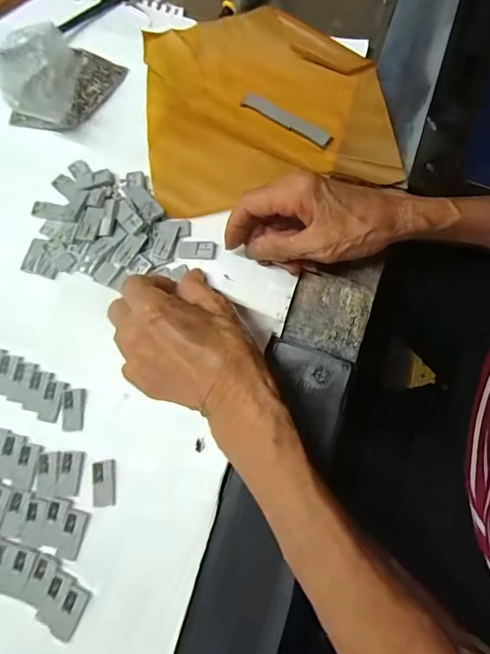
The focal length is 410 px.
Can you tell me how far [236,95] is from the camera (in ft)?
1.112

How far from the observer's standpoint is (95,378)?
32.6cm

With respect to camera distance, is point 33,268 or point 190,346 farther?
point 33,268

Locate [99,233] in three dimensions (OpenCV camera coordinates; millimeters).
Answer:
(-108, -76, 334)

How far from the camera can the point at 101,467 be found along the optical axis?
31.4 cm

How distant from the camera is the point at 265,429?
9.04 inches

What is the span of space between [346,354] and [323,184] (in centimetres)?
11.9

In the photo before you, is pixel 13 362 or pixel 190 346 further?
pixel 13 362

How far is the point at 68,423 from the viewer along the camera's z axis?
323mm

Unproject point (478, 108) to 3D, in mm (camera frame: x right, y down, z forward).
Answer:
(570, -538, 866)

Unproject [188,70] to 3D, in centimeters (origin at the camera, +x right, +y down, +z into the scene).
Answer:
(-4.8, -22.7, 34.8)

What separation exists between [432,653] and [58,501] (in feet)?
0.782

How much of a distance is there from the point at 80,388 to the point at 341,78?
0.315 metres

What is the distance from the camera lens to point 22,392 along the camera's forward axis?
1.098 feet

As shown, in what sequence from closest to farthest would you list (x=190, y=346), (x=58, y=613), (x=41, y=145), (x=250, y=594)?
1. (x=190, y=346)
2. (x=250, y=594)
3. (x=58, y=613)
4. (x=41, y=145)

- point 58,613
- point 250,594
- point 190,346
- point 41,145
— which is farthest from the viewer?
point 41,145

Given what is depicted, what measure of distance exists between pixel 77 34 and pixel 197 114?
0.526ft

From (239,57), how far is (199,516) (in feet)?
1.181

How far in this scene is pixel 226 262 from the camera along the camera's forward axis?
31.2 cm

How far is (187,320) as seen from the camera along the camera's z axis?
24.3cm

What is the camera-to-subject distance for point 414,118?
0.970 ft

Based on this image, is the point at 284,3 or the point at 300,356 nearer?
the point at 300,356

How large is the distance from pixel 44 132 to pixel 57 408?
23.3 centimetres
